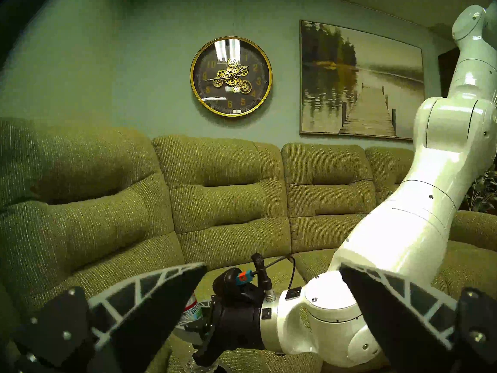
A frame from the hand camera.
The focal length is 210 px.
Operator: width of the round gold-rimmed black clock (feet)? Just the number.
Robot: 1.9
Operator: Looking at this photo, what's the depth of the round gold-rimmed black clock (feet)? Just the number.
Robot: 4.7
